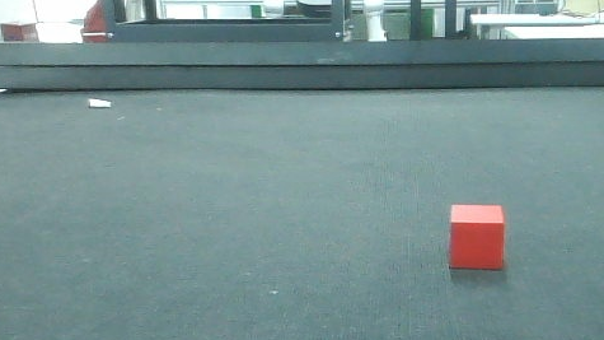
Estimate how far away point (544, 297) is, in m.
0.390
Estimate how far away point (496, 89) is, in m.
1.066
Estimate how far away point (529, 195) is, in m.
0.575
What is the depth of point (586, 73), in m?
1.051
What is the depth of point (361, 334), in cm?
35.9
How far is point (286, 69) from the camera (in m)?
1.092
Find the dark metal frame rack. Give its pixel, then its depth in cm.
(337, 28), 182.6 cm
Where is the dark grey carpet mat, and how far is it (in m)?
(240, 265), 0.450 m
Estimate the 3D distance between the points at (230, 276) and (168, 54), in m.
0.798
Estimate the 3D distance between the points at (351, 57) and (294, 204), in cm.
58.5
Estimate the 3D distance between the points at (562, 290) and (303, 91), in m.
0.799
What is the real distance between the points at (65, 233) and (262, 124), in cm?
40.3
